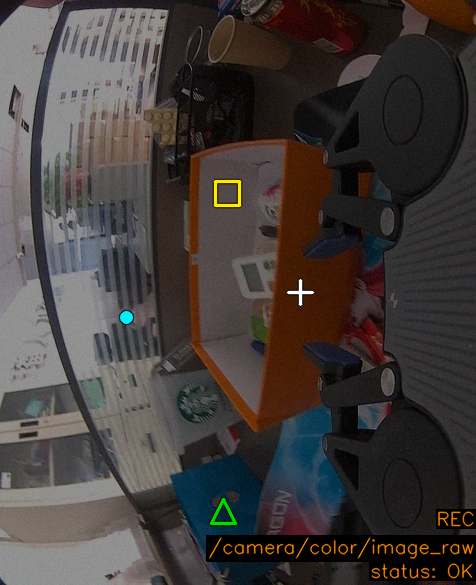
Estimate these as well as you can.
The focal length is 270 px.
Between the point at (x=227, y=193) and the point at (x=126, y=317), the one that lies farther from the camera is the point at (x=126, y=317).
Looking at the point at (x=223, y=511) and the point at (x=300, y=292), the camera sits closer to the point at (x=300, y=292).
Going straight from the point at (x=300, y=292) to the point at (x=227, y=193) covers 0.203 m.
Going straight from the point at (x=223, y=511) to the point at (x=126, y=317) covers 0.459 m.
